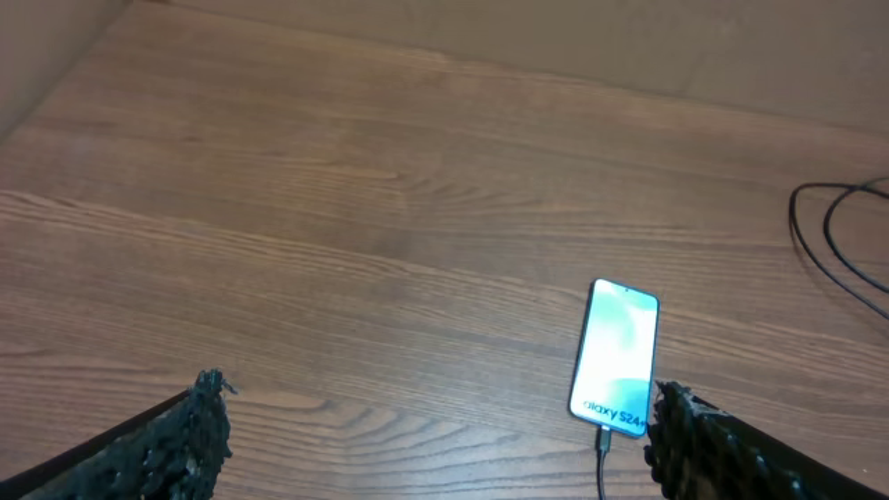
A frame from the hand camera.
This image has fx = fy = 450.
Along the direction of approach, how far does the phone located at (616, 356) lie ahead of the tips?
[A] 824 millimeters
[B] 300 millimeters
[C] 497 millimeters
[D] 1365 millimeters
B
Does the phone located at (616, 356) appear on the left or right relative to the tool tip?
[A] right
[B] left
A
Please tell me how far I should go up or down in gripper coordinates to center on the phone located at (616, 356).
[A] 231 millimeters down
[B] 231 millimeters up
A
